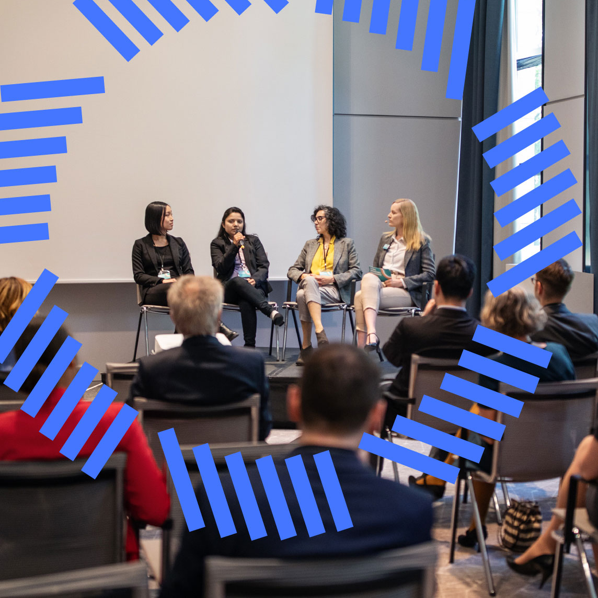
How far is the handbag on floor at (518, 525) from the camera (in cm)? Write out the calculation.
Edge pixels: (522, 500), (522, 552)
True size ≈ 20.3 cm
Apparent size = 552 - 500 = 52 px
Focal length ≈ 770 px
Distance = focal length · true size / apparent size = 770 · 20.3 / 52 = 300.6 cm
